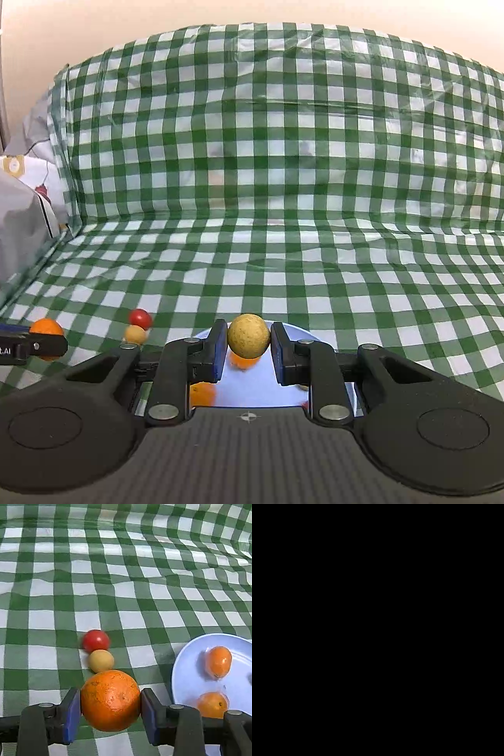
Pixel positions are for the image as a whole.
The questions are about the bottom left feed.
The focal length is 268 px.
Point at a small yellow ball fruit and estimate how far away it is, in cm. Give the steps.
Position in the image: (101, 660)
Endpoints: (87, 661), (114, 661)
Size in the image = 114 − 87 = 27 px
Actual size ≈ 3.0 cm
Distance = focal length × actual size / size in the image = 268 × 3.0 / 27 = 29.8 cm
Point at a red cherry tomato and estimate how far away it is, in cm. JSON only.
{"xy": [95, 640], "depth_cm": 31.5}
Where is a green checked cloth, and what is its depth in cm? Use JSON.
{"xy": [34, 591], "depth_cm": 36.9}
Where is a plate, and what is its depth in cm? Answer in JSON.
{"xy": [245, 677], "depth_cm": 33.6}
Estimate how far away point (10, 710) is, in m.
0.248
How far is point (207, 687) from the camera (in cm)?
31.3
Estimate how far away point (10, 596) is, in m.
0.353
